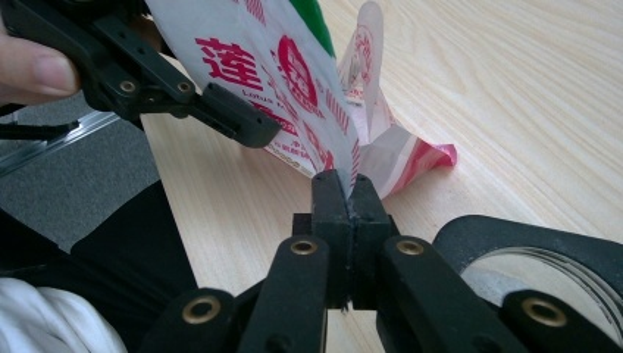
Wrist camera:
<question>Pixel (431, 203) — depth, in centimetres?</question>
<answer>Its depth is about 21.1 cm.</answer>
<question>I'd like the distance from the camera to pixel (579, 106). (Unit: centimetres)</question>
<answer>About 22.3 cm.</answer>
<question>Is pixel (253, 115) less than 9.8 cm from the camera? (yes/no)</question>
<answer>no</answer>
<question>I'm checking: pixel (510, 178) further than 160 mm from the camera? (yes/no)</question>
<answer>yes</answer>
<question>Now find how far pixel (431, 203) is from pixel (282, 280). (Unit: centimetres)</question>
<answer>Around 17.2 cm, point to point.</answer>
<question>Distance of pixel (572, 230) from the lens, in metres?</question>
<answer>Estimated at 0.189 m.</answer>
